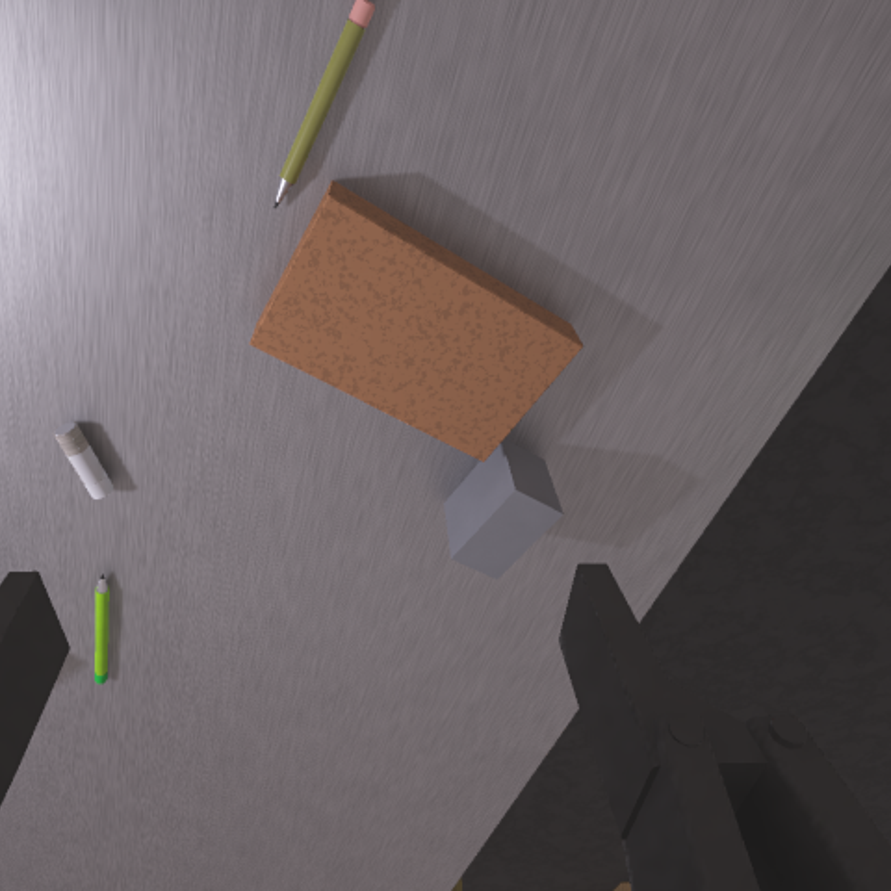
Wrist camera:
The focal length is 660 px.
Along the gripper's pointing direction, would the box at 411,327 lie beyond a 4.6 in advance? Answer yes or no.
Yes.

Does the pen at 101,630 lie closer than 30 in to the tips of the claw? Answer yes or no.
Yes.

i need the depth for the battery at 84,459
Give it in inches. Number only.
15.7

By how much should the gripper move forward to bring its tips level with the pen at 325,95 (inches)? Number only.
9.2

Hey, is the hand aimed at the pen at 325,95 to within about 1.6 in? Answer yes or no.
No.

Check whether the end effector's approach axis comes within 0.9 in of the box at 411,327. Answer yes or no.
No.

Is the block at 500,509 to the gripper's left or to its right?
right

